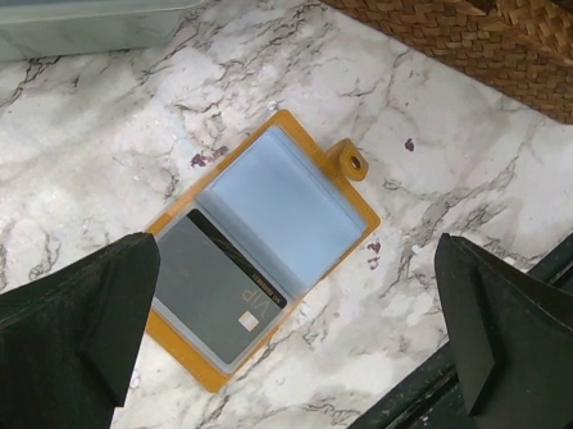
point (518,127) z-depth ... 38.9 cm
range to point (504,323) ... 9.9 cm
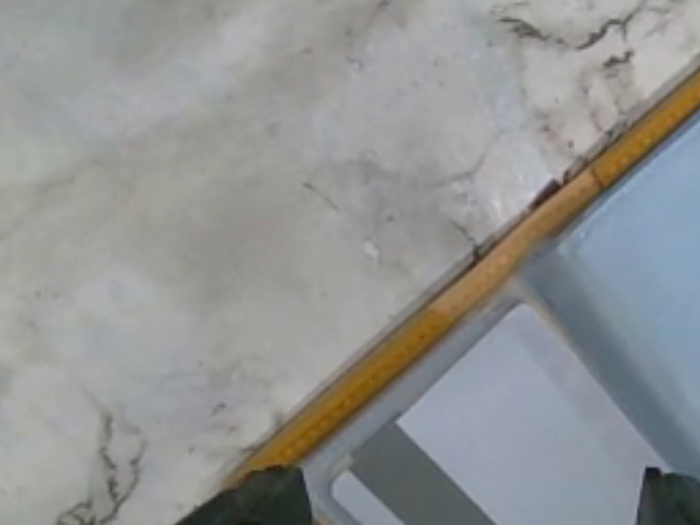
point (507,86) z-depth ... 21.6 cm
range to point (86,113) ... 20.3 cm
